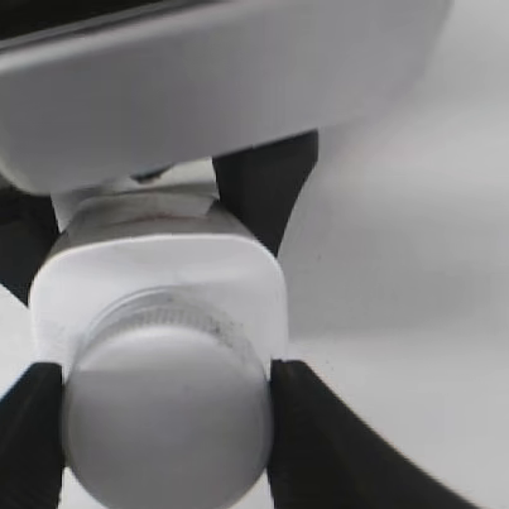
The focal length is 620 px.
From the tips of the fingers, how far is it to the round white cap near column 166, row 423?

1.5 cm

